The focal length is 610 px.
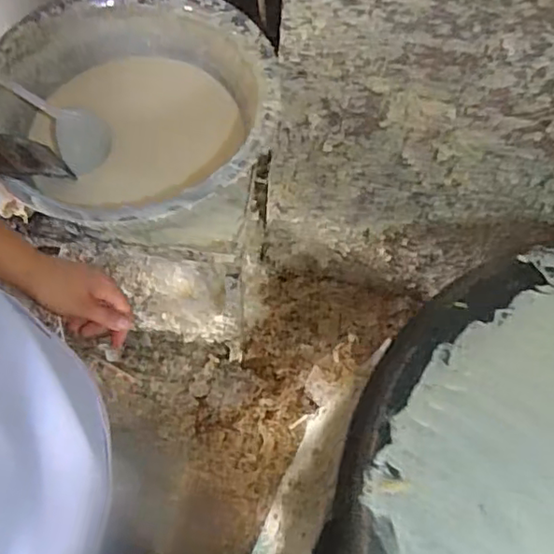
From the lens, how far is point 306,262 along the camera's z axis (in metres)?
1.30

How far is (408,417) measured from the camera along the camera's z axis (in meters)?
0.57

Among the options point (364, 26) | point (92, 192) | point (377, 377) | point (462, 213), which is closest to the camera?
point (377, 377)

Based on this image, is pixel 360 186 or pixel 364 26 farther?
pixel 360 186

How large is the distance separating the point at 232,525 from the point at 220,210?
2.136 feet

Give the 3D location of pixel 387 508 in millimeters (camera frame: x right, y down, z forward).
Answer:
(96, 204, 533)

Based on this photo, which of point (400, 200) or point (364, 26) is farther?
point (400, 200)

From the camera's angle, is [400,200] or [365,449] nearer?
[365,449]

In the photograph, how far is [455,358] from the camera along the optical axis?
1.958 ft

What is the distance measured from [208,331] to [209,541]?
42.8 cm

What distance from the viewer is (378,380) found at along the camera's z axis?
1.952ft

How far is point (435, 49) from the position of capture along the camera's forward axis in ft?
2.57

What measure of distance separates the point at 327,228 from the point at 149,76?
0.43 meters

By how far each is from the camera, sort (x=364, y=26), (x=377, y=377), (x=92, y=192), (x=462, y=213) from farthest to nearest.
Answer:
(x=462, y=213) > (x=92, y=192) > (x=364, y=26) > (x=377, y=377)

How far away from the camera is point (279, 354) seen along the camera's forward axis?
128.6 cm

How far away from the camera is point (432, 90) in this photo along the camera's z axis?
2.755ft

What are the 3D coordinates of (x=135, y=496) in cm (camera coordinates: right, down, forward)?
(-29.3, 45.6, 121.6)

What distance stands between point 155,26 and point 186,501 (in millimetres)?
886

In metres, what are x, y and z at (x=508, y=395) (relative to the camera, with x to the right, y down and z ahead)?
(0.215, 0.112, 0.585)

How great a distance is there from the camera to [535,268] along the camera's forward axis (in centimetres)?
64.9

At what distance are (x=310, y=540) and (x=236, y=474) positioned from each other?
564 mm

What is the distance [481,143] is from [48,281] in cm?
64.3

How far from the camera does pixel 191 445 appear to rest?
125.3 cm
